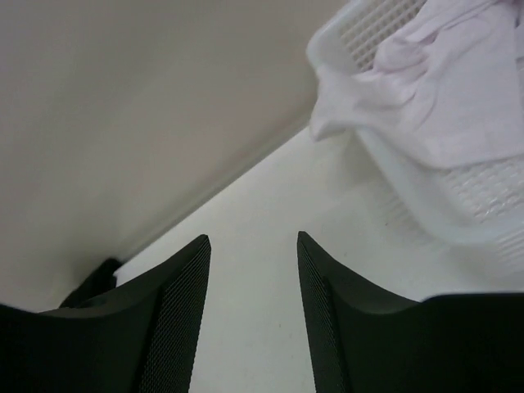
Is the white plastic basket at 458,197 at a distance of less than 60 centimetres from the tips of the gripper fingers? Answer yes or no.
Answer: yes
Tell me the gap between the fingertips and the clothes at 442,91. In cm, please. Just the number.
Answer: 37.1
